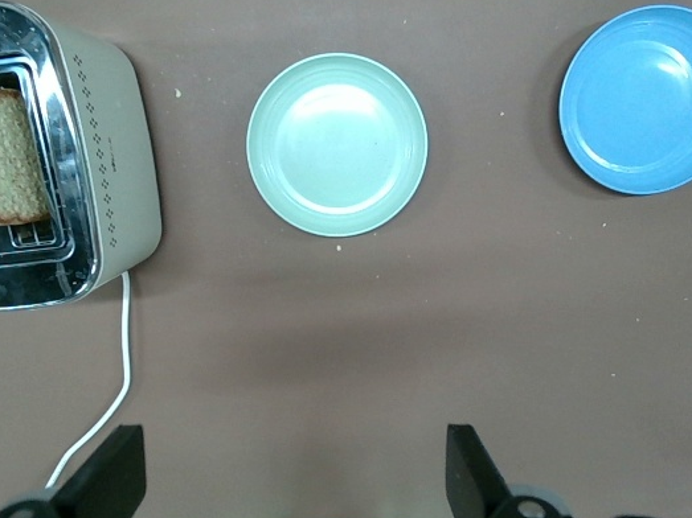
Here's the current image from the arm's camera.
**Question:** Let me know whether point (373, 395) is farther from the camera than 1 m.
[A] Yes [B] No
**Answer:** B

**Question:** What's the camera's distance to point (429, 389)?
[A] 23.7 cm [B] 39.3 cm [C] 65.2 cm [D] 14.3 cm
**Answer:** C

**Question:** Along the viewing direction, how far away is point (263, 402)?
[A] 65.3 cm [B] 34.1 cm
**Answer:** A

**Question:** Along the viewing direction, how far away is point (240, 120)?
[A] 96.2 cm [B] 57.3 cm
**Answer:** B

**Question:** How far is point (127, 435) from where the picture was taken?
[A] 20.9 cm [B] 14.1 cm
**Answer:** B

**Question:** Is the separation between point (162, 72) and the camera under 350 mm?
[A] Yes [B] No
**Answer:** B

